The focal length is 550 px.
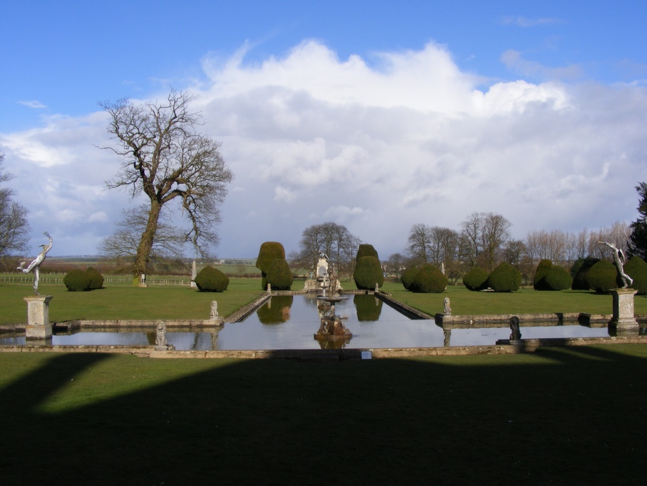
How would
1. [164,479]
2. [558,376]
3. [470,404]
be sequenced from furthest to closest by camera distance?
1. [558,376]
2. [470,404]
3. [164,479]

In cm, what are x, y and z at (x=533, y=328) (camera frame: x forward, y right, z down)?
(1585, 604, 247)

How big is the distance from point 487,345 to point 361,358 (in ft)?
8.38

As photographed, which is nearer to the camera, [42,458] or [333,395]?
[42,458]

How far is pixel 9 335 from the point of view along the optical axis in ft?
47.1

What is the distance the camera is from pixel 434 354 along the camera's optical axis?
999 cm

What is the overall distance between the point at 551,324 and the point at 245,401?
13.1 m

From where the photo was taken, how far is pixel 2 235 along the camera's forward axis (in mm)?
36656

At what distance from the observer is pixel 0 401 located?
20.9ft

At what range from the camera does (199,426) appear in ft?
17.6

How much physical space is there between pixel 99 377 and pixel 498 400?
5.45m

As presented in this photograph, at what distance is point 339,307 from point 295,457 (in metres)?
20.0

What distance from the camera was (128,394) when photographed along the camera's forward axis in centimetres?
673

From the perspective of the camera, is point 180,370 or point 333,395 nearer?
point 333,395

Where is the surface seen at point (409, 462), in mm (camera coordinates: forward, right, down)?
(4410, 691, 1752)

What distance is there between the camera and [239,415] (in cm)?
577

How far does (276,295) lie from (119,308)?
13982 millimetres

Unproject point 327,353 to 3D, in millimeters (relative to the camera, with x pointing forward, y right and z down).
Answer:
(9789, 63, 1959)

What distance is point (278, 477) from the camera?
161 inches

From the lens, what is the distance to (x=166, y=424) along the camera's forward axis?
17.8 feet

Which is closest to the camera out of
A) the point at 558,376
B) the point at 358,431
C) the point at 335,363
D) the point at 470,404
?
the point at 358,431

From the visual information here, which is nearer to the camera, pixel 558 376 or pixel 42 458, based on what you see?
pixel 42 458

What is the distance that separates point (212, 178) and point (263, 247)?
407 inches
